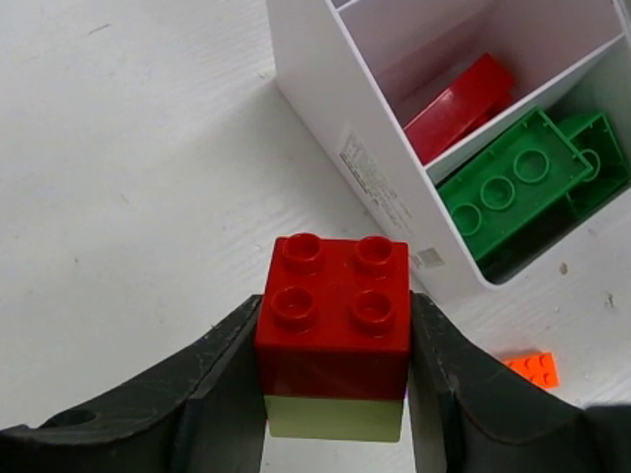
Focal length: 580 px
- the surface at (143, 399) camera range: 83 mm
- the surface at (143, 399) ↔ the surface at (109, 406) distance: 5 mm
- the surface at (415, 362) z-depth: 111 mm
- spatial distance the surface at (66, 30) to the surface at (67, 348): 152 mm
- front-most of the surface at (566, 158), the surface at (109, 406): the surface at (109, 406)
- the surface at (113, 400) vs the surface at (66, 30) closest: the surface at (113, 400)
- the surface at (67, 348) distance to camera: 255 mm
